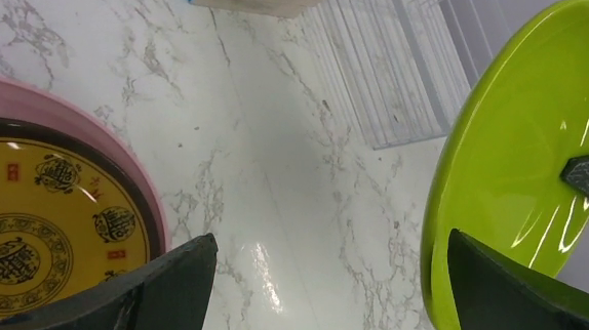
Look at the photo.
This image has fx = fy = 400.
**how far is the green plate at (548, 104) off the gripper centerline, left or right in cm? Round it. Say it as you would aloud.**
Ten centimetres to the right.

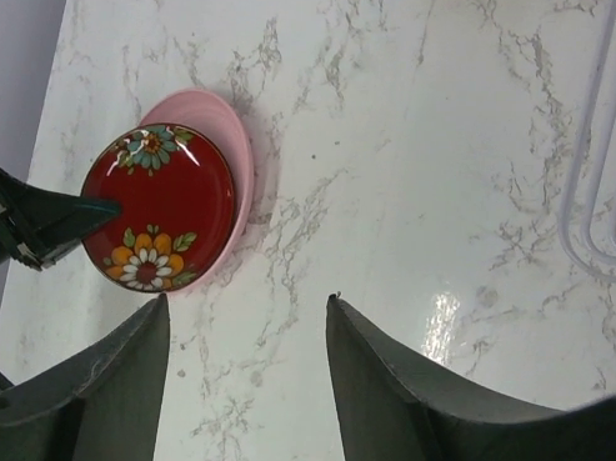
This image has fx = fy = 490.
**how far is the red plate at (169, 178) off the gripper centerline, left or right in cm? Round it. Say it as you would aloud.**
Eight centimetres to the left.

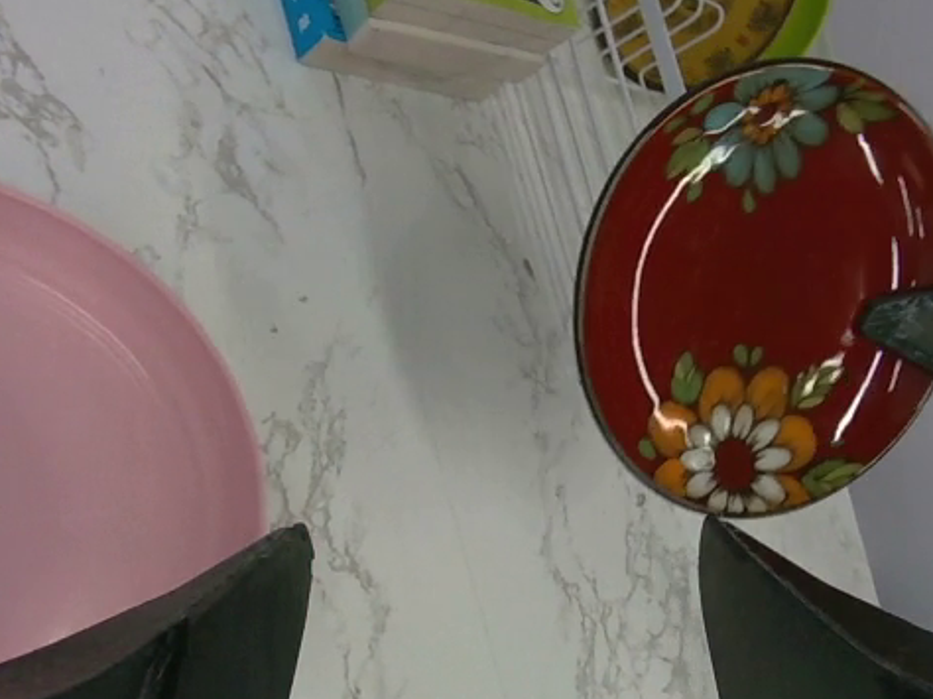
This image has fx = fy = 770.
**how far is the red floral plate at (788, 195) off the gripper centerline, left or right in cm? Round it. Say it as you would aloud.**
Ten centimetres to the right.

